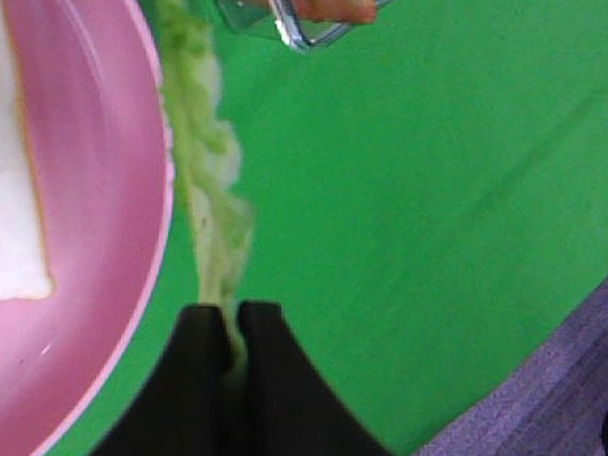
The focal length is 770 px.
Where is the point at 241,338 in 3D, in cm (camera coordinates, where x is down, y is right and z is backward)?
(1.5, -0.8, -10.5)

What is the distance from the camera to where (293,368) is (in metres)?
0.098

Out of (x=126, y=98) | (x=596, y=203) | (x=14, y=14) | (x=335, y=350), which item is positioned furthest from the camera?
(x=596, y=203)

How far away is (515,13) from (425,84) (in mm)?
68

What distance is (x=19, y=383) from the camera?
0.804ft

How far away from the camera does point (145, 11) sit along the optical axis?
263 millimetres

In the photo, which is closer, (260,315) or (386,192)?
(260,315)

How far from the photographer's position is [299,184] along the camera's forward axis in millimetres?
318

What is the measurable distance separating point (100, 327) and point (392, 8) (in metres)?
0.185

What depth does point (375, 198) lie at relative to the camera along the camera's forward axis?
0.346 m

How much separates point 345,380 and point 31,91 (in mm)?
195

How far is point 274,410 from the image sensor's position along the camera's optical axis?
0.288 feet

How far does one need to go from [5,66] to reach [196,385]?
0.509ft

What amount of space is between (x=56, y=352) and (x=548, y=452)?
178.5 centimetres

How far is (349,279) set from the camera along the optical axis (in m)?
0.345

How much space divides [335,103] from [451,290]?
0.120 meters

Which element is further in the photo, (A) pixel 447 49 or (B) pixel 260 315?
(A) pixel 447 49

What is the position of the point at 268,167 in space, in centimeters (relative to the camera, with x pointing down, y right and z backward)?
(-2.4, -1.4, -30.7)

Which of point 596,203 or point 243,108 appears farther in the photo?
point 596,203

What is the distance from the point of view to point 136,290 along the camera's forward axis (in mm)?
248

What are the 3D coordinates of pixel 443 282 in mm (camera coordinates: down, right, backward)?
(26, 67, -384)

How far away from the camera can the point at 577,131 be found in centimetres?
42.6

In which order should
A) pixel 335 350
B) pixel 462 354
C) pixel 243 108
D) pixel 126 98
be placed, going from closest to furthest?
1. pixel 126 98
2. pixel 243 108
3. pixel 335 350
4. pixel 462 354
